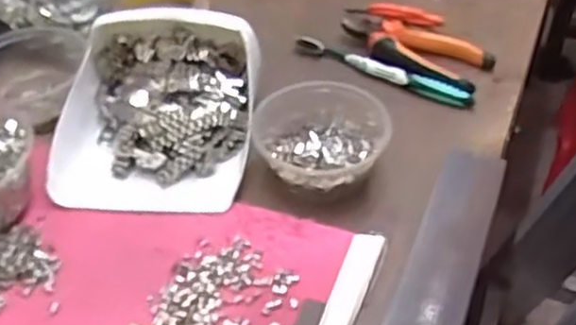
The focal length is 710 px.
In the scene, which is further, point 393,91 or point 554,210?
point 554,210

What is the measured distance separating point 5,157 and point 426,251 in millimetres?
306

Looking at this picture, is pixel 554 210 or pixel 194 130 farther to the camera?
pixel 554 210

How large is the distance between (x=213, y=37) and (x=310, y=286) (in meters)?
0.251

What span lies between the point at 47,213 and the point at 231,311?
0.549 ft

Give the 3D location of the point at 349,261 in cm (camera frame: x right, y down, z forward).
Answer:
(4.4, 6.9, 50.5)

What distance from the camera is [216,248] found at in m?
0.519

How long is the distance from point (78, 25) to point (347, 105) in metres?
0.282

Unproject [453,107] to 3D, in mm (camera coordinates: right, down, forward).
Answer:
(150, -50, 636)

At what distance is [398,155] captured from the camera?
23.34 inches

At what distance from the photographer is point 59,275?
1.664 feet

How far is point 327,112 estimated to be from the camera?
593mm

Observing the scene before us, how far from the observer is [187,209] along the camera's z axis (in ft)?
1.796

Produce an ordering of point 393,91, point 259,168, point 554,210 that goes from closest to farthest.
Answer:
point 259,168, point 393,91, point 554,210

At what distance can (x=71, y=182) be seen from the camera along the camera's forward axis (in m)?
0.562

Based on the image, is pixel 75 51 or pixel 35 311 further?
pixel 75 51

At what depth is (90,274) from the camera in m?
0.509

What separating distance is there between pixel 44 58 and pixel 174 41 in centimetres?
14.8

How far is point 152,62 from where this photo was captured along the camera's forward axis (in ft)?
1.992

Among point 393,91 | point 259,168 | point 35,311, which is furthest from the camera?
point 393,91

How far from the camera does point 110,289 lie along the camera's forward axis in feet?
1.638

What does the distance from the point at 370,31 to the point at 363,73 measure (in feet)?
0.169

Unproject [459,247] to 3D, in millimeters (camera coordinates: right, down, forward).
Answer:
(125, 61, 518)
